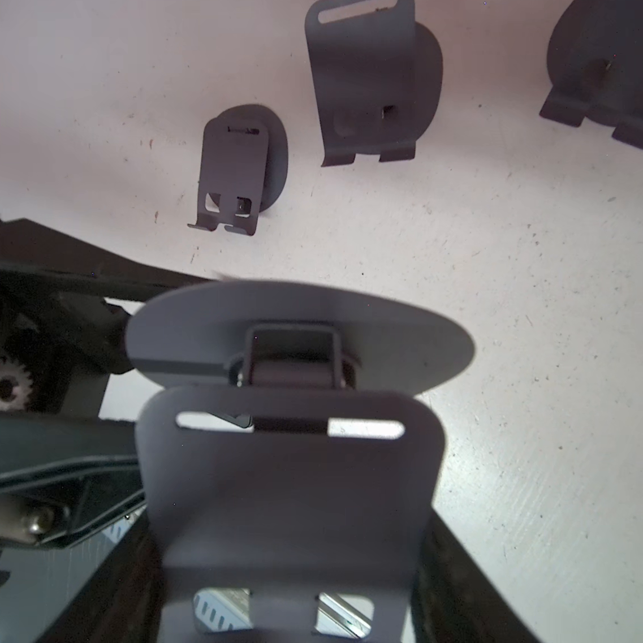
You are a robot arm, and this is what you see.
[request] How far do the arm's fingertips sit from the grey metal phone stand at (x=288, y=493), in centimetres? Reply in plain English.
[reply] Approximately 2.6 cm.
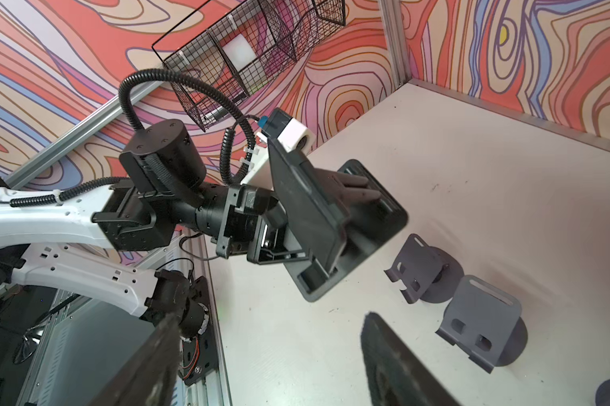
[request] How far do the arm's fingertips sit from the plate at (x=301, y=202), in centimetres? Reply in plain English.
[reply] Approximately 7.8 cm.
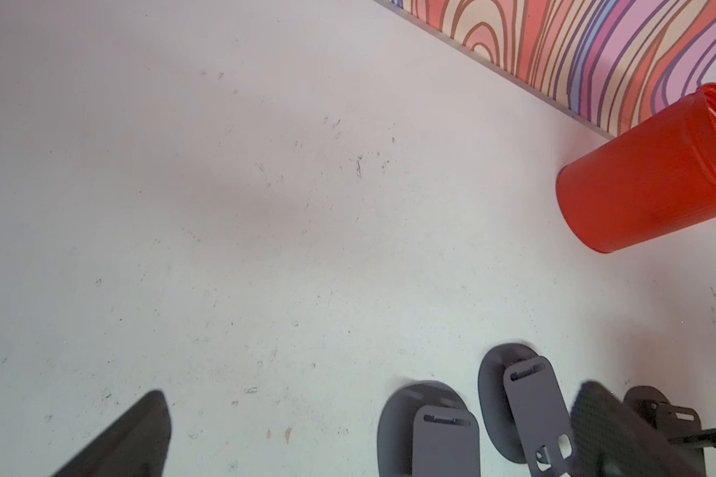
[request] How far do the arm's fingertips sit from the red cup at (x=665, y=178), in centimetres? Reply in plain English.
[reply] Approximately 38.5 cm.
